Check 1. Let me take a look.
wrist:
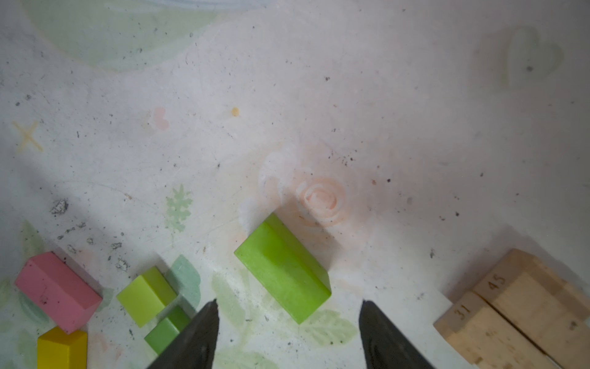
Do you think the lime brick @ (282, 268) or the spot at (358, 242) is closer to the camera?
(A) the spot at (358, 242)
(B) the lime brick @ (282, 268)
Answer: B
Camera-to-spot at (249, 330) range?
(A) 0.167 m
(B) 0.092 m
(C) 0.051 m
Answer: A
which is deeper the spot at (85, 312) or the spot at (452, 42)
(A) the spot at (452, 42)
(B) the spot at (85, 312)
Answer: B
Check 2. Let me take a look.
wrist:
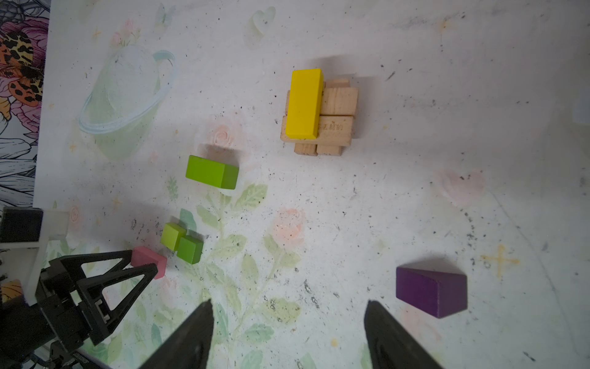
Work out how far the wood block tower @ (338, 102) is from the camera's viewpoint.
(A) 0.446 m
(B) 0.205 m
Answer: B
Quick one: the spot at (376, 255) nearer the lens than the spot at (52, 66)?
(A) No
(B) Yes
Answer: B
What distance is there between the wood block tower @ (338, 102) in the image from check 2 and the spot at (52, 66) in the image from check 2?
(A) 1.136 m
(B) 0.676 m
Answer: B
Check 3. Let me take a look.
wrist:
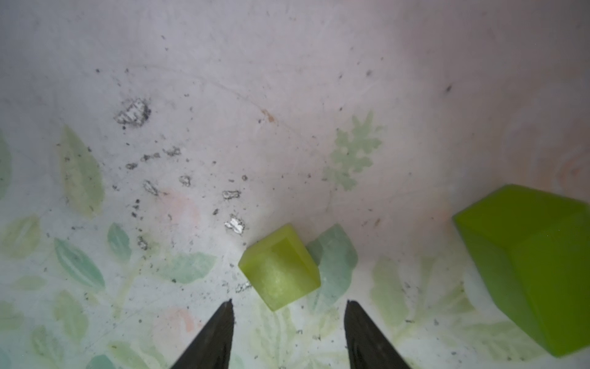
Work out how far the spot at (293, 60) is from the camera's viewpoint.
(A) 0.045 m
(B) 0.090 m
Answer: B
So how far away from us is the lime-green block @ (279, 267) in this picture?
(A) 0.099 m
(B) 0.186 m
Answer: A
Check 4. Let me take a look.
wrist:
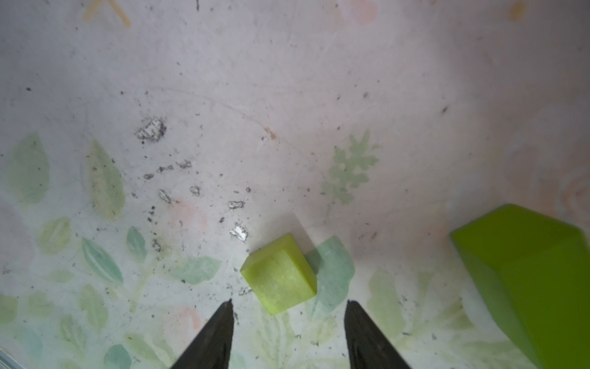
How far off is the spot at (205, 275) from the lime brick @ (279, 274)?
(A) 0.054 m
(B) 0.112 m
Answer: A
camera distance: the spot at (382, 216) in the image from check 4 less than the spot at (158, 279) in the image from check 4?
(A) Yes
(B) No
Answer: A
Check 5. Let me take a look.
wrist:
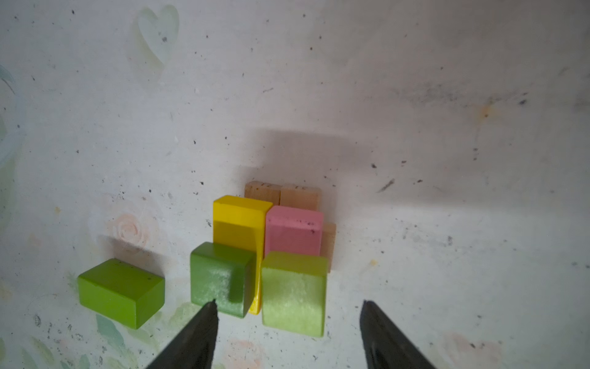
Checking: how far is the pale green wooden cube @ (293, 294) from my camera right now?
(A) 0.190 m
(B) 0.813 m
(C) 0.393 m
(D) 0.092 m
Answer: D
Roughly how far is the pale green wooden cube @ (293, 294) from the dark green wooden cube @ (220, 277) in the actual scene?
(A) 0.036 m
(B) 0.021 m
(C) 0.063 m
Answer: A
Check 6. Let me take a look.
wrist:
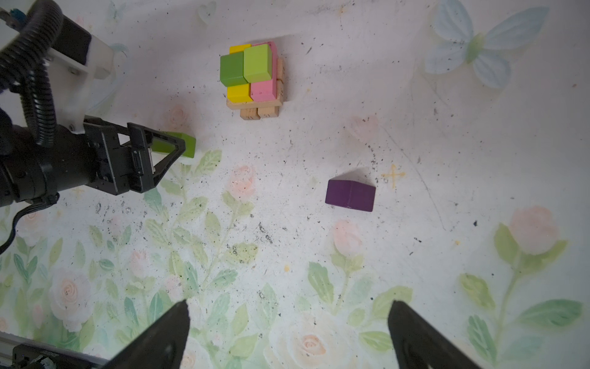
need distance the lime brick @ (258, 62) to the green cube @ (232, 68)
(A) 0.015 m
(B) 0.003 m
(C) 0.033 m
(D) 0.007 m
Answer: C
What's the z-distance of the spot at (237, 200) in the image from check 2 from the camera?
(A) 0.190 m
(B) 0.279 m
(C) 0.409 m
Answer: B
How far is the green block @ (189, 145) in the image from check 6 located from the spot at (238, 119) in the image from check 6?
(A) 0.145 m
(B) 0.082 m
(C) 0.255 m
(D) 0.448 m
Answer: B
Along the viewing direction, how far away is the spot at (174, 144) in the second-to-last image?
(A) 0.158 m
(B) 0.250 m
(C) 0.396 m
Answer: A
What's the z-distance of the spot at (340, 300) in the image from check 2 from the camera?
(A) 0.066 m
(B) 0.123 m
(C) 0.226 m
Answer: C
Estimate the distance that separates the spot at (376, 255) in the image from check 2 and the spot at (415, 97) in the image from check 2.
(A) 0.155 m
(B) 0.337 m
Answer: A
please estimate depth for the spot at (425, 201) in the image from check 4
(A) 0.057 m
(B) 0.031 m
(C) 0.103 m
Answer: C
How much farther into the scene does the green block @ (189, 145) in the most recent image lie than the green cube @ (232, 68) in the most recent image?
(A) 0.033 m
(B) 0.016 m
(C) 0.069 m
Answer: C
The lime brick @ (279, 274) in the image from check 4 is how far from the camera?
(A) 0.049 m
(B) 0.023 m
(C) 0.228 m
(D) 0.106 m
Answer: D
